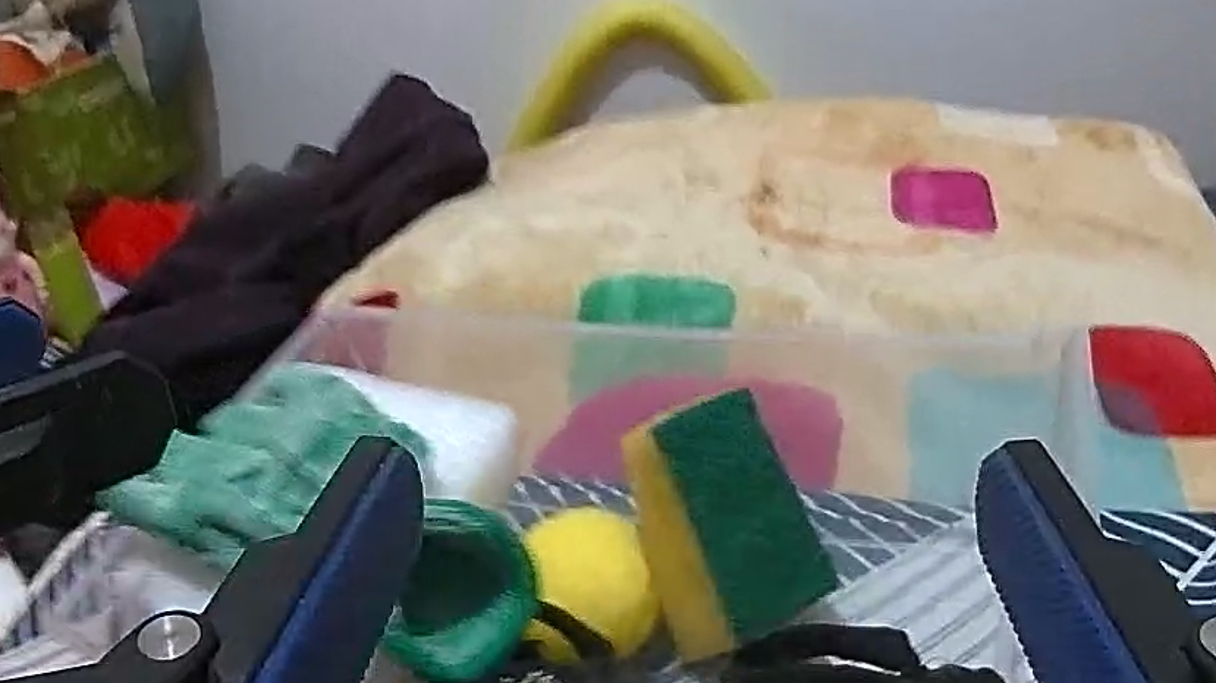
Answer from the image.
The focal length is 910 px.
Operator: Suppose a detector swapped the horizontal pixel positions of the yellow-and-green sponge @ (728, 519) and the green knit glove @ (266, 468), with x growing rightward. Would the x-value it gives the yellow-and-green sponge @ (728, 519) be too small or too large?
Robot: Too small.
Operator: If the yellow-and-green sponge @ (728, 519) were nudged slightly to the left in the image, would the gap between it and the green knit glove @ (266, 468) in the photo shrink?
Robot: Yes.
